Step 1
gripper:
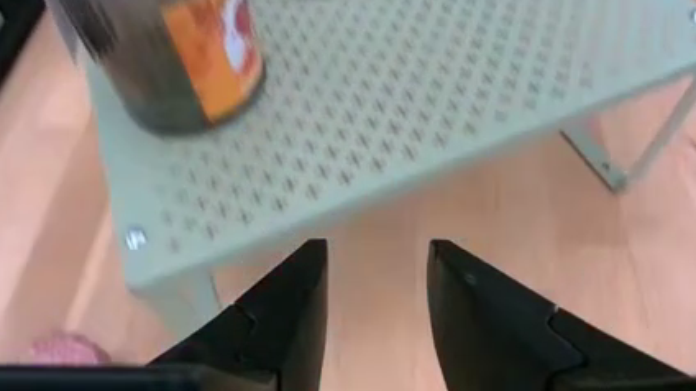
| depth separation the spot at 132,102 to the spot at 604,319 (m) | 0.099 |
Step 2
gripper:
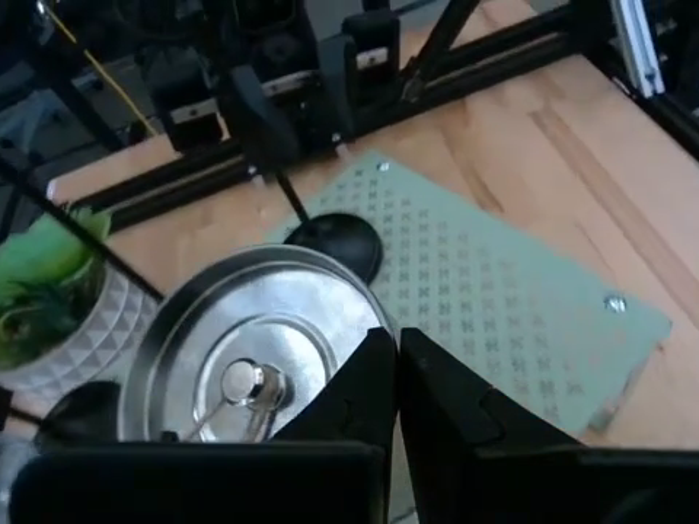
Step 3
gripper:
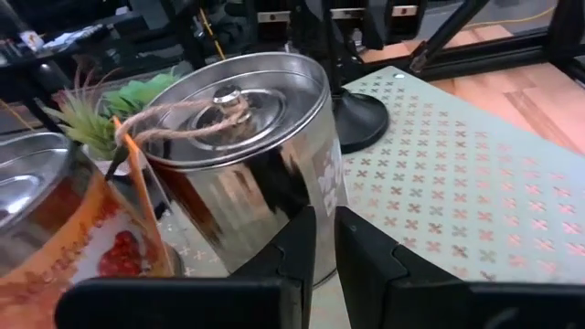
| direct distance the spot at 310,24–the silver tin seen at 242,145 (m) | 0.252 |
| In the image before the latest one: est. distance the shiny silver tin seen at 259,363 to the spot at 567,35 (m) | 0.573 |
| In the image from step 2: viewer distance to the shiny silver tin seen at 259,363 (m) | 0.130 |
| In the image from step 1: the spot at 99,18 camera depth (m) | 0.194 |
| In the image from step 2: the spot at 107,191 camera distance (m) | 0.628 |
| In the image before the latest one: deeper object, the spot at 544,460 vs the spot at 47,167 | spot at 47,167 |
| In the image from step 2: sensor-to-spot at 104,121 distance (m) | 2.172 |
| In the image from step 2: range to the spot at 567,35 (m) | 0.542 |
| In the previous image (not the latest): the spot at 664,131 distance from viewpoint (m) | 0.448 |
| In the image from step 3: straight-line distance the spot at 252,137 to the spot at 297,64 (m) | 0.045 |
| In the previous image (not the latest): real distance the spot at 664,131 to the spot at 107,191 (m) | 0.652 |
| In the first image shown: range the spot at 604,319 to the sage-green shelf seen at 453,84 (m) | 0.185 |
